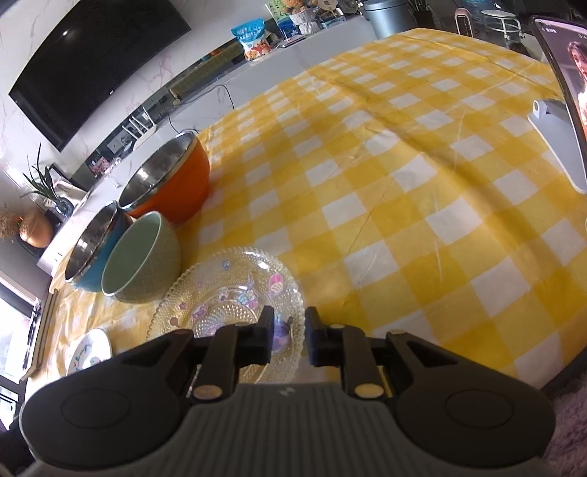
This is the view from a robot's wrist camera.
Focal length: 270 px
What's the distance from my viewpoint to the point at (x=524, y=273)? 11.3 cm.
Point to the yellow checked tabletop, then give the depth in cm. (x=403, y=176), 19.7 cm
